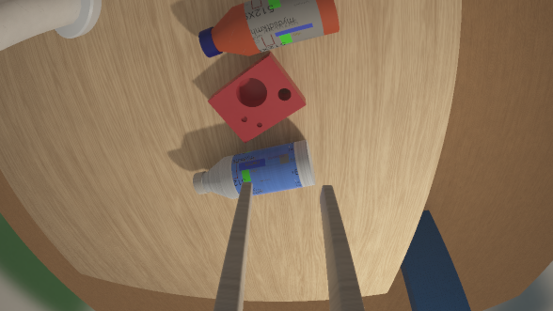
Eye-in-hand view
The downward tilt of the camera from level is 56°.
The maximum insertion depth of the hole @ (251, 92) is 2.1 centimetres.
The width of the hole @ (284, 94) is 1.4 centimetres.
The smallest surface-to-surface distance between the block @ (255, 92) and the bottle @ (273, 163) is 1.3 centimetres.
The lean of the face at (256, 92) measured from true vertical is 90°.
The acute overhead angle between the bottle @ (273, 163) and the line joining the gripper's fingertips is 18°.
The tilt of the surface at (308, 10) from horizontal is 4°.
